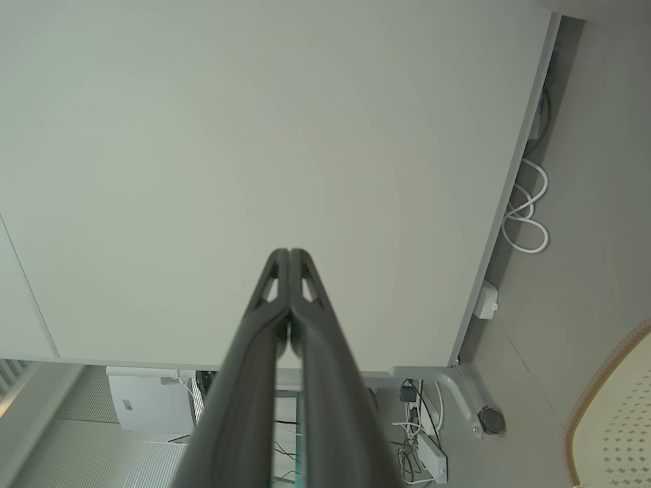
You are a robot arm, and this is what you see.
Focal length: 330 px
i need the depth for the surface at (209, 214)
Tell me briefly.
Depth: 0.719 meters.
Please compare the surface at (137, 131) and the surface at (470, 459) and say which is nearer to the camera. Tell me briefly.
Should be the surface at (137, 131).
In this picture, how far from the camera is the surface at (245, 122)? Tell me briefly.
Approximately 0.635 meters.
What's the length of the vector from the surface at (612, 282) to the surface at (137, 131)? Tell me briefly.
Estimated: 0.897 meters.
